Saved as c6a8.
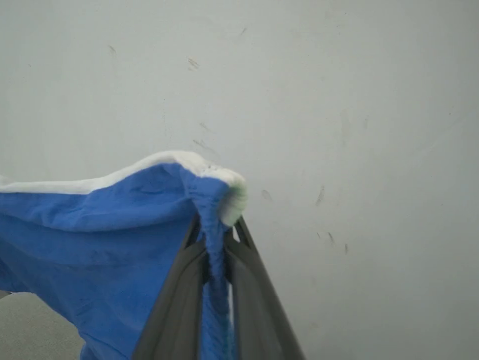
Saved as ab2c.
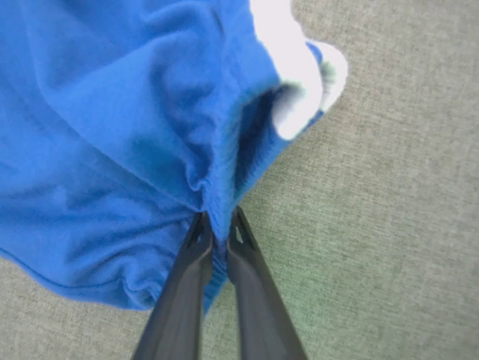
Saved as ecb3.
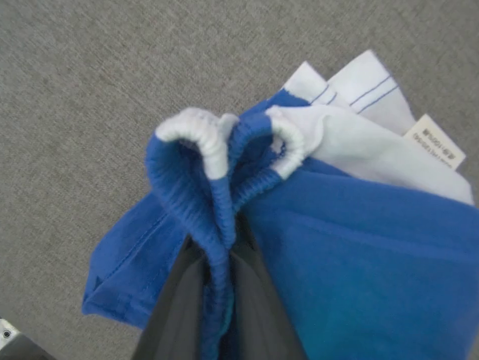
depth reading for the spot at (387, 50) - 126 mm
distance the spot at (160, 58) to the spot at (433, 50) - 139 mm
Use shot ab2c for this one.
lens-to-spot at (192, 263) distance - 70 mm
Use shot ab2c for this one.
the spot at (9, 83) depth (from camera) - 103 mm
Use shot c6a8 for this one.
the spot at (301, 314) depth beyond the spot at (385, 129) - 132 mm
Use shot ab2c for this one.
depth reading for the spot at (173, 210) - 102 mm
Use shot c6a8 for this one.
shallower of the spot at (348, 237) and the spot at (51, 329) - the spot at (348, 237)
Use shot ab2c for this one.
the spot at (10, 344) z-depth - 108 mm
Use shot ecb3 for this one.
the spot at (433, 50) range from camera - 131 mm
